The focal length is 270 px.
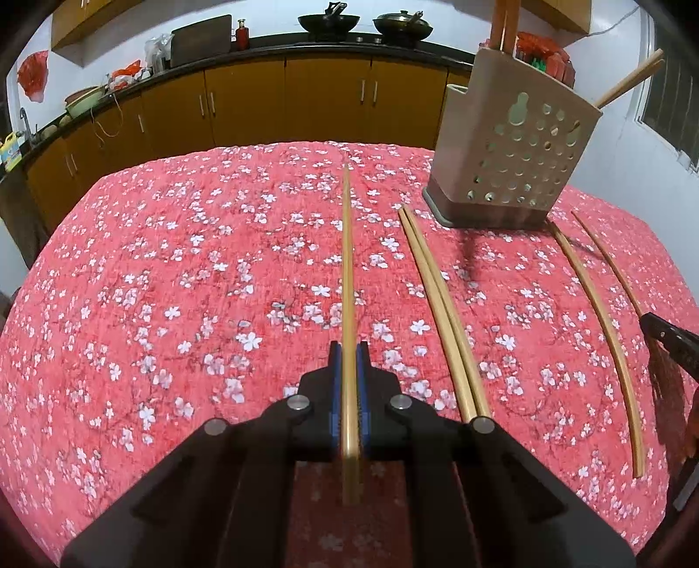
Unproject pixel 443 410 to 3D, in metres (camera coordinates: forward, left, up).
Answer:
(0.110, -0.044, -0.058)

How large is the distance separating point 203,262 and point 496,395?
191 mm

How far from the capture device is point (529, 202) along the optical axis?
18.9 centimetres

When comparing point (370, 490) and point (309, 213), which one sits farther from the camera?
point (309, 213)

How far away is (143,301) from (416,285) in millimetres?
173

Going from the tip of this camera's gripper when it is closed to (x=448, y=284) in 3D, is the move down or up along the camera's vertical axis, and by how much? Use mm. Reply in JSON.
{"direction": "up", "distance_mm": 35}

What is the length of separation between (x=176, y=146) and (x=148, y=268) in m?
1.311

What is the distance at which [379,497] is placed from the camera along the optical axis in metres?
0.085

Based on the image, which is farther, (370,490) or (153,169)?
(153,169)

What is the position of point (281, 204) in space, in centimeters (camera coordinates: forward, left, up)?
(20.1, 5.3, 6.3)

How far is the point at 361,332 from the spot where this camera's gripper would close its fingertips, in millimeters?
14

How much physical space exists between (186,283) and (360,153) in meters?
0.219

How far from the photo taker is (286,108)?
991 mm

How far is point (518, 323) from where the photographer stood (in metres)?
0.142

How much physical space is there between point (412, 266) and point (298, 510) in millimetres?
149

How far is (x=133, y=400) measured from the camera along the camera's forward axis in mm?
97

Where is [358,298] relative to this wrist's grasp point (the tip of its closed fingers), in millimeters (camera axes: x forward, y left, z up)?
(18, -6, 27)

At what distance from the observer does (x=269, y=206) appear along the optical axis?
20.0 centimetres

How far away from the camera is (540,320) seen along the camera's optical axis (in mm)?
145

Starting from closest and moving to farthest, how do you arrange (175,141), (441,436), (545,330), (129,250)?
(441,436), (545,330), (129,250), (175,141)

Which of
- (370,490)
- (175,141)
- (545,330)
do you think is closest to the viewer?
(370,490)

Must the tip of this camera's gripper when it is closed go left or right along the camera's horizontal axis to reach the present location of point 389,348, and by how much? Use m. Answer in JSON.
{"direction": "right", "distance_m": 0.020}

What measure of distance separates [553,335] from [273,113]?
1273 mm

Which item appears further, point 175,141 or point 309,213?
point 175,141

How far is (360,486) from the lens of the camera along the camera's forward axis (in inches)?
3.45

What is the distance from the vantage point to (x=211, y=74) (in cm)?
78.0

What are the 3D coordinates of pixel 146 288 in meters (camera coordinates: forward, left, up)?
(0.142, 0.134, -0.002)
